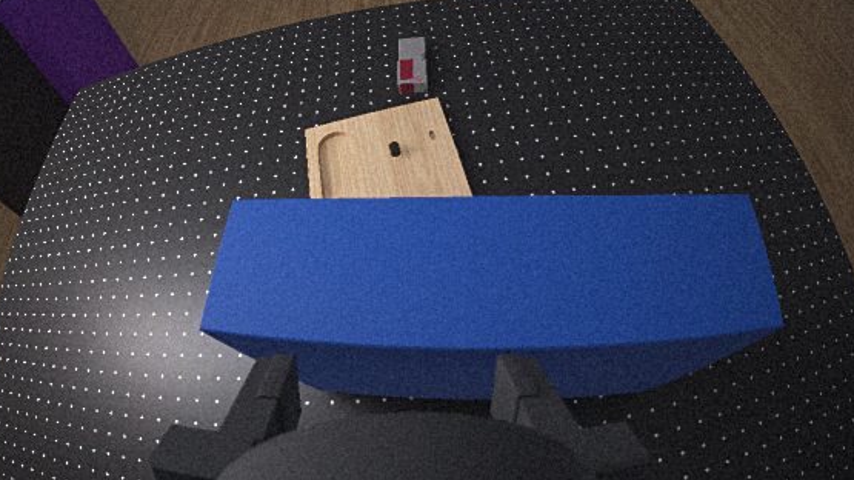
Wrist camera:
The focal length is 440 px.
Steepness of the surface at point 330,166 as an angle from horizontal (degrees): 1
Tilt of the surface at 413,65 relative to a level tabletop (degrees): 0
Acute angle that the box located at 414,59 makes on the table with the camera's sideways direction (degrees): 89
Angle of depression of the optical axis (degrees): 63
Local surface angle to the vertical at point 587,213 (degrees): 90
